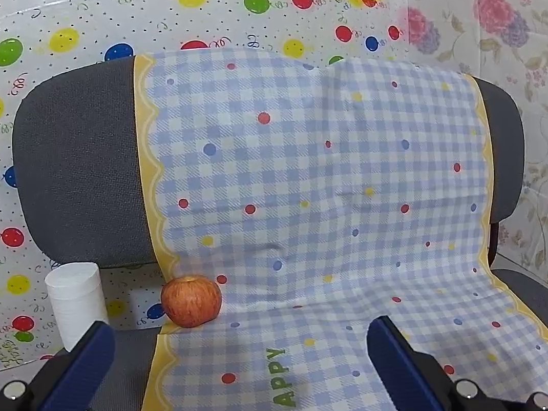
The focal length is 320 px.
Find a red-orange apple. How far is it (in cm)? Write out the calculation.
Pixel: (191, 299)
Edge pixels: (164, 309), (220, 290)
Size in the image = sqrt((220 - 164)^2 + (309 - 290)^2) = 59 px
True size: about 7.9 cm
Depth = focal length * true size / size in the image = 320 * 7.9 / 59 = 42.8 cm
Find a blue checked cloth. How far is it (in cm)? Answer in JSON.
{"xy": [333, 190], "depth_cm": 42.1}
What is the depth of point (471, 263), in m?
0.471
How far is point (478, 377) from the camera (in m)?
0.270
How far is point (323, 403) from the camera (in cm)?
28.1
